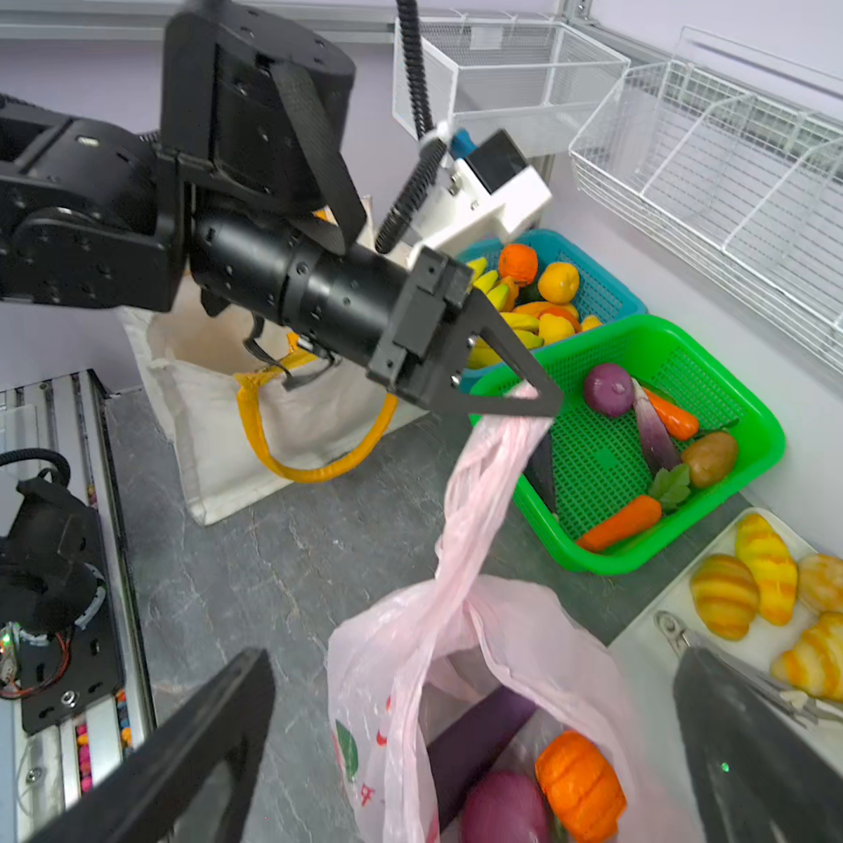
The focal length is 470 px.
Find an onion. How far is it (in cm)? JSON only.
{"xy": [608, 388], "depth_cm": 66.2}
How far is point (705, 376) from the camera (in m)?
0.674
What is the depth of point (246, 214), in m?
0.229
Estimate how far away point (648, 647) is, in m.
0.501
